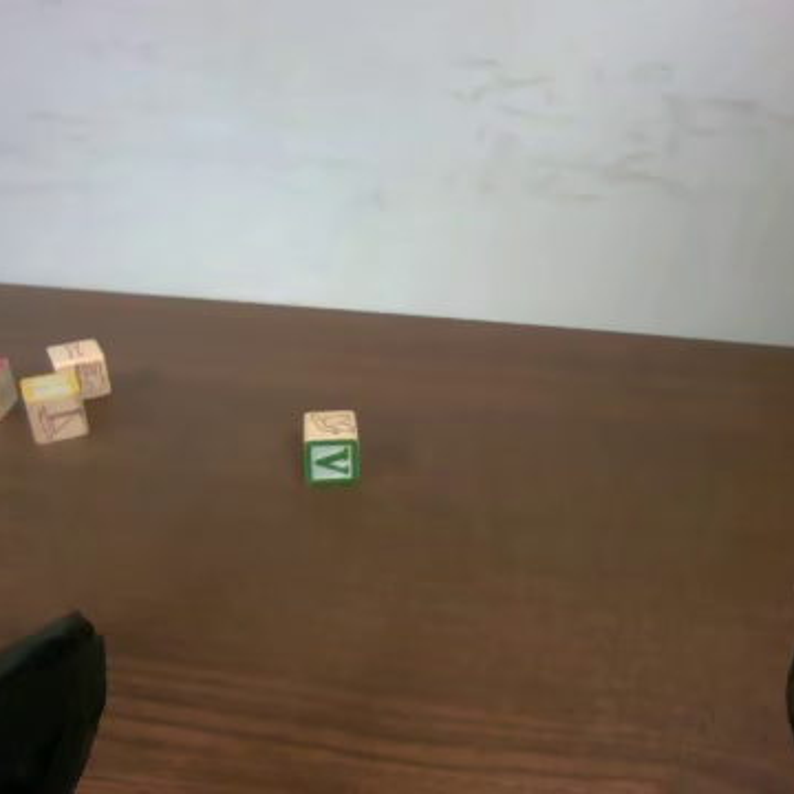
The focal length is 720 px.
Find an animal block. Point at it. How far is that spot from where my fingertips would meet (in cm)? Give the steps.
Where the fingertips would meet: at (442, 658), depth ≈ 9.5 cm
Animal block: at (329, 426), depth ≈ 40.3 cm
Forward = object depth - fingertip depth = 40.3 - 9.5 = 30.8 cm
Right of the fingertips ≈ -6.4 cm
Down from the fingertips ≈ -1.7 cm
Total distance = sqrt(forward^2 + right^2 + down^2) = sqrt(30.8^2 + (-6.4)^2 + (-1.7)^2) = 31.5 cm
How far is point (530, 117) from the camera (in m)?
0.54
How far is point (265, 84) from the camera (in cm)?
54.2
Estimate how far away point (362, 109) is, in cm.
54.7
